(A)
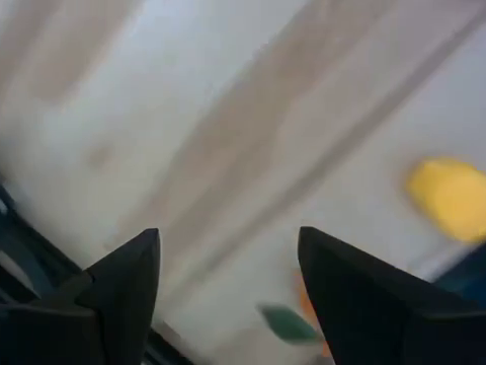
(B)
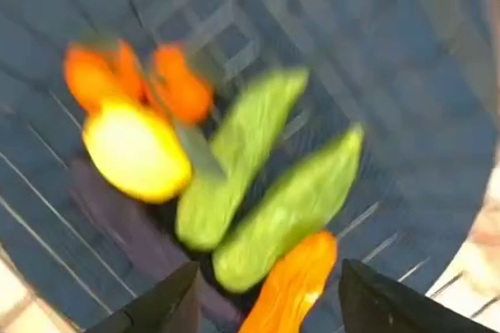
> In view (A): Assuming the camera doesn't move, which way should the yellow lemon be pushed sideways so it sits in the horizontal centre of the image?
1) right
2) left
2)
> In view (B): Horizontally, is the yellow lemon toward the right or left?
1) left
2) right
1)
